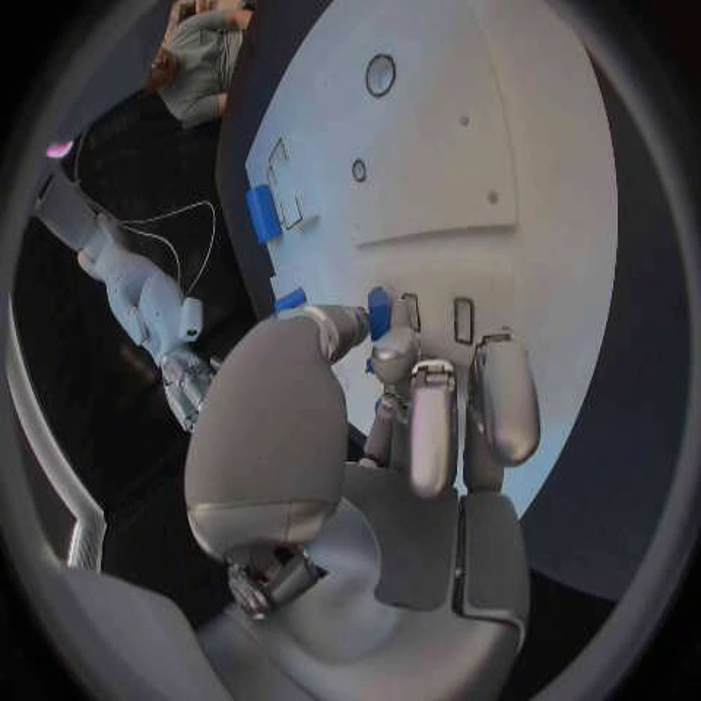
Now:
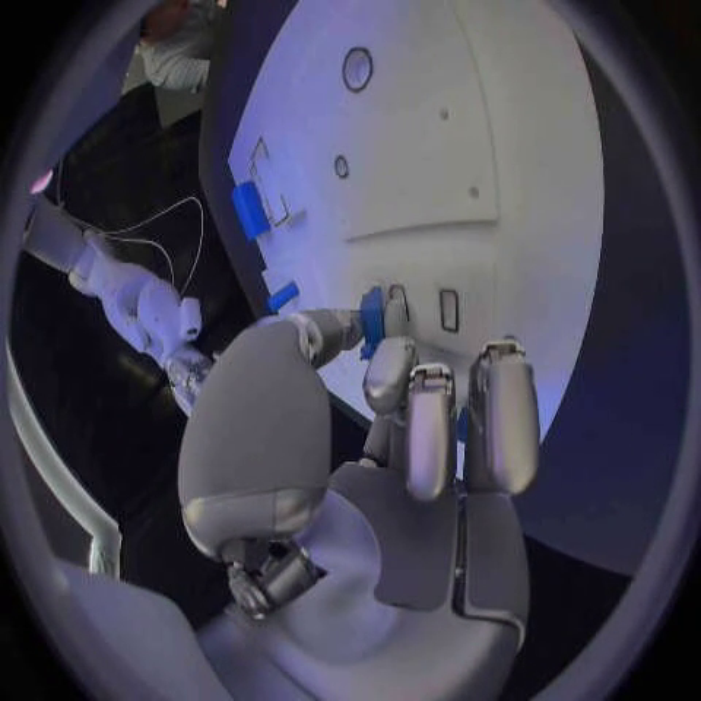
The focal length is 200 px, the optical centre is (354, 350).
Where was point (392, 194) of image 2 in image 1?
[409, 199]
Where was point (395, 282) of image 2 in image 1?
[407, 291]
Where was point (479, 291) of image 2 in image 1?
[495, 300]
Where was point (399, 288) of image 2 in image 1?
[412, 297]
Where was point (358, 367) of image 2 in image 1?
[362, 381]
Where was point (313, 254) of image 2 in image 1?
[323, 261]
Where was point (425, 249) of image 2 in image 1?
[441, 255]
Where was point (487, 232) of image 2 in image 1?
[504, 240]
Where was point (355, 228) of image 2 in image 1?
[369, 233]
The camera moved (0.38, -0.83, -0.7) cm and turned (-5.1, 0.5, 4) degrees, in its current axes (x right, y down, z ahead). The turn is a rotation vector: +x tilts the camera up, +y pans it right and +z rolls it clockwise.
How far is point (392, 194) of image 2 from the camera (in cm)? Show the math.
Same point in image 1: (409, 199)
Lens distortion: too large to triangulate
Depth ≈ 9.8 cm
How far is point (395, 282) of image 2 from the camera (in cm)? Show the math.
Same point in image 1: (407, 291)
Lens distortion: too large to triangulate
Depth ≈ 13.3 cm
